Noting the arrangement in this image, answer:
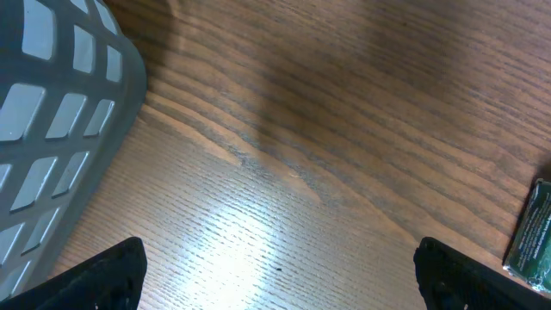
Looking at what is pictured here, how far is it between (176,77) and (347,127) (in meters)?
0.125

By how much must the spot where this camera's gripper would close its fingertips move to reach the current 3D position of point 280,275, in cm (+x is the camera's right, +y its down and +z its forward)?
(0.2, 5.1, 10.3)

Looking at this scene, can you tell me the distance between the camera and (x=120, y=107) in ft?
0.551

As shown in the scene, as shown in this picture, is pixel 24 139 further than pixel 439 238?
No

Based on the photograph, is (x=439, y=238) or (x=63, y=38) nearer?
(x=63, y=38)

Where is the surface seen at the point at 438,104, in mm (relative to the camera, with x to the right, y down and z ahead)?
(105, -33, 182)

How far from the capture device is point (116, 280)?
0.261 feet

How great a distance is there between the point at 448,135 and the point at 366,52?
0.076 m

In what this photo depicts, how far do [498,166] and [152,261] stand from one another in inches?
9.79

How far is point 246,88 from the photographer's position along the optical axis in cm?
19.3

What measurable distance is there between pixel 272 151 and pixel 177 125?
0.070 m

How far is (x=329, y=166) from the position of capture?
0.625 ft

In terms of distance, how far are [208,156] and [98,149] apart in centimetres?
6.8

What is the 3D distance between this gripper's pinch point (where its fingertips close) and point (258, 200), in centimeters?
10.2

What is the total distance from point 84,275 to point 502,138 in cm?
22.6

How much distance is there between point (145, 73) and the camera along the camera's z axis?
195 millimetres

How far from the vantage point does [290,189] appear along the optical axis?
7.63 inches

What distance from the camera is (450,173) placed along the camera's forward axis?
18.3cm

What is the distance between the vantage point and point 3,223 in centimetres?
13.0

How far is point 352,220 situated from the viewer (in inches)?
7.52

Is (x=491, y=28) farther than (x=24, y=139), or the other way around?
(x=491, y=28)

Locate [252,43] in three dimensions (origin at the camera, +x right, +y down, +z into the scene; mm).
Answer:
(-18, -77, 191)

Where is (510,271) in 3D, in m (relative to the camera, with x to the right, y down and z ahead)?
(0.150, 0.075, 0.180)

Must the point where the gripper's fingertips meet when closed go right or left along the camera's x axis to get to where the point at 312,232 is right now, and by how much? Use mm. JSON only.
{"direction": "right", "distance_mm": 25}

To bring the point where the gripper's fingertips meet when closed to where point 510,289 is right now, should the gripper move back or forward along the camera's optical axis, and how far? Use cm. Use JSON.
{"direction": "back", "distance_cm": 3.4}
